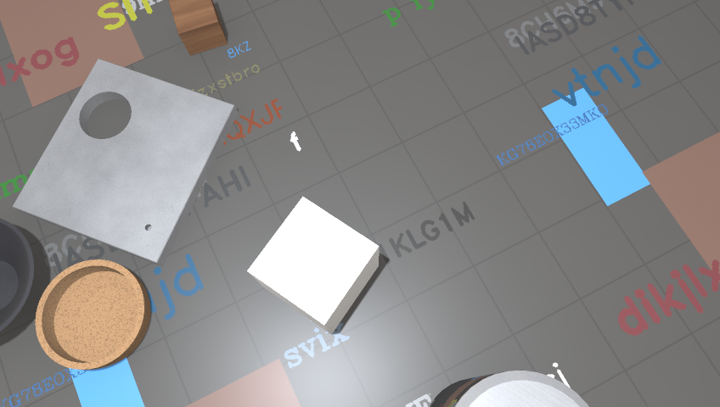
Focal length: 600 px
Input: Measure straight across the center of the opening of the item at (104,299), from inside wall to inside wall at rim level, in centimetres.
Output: 5.9
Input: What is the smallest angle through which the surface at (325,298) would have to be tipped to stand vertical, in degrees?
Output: 90
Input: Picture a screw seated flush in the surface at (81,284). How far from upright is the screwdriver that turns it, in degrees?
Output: 1
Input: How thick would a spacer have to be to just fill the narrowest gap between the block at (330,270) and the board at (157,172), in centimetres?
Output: 6.7
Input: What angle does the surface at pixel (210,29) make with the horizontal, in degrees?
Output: 90
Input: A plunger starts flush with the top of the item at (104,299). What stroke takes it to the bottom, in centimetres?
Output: 1.2
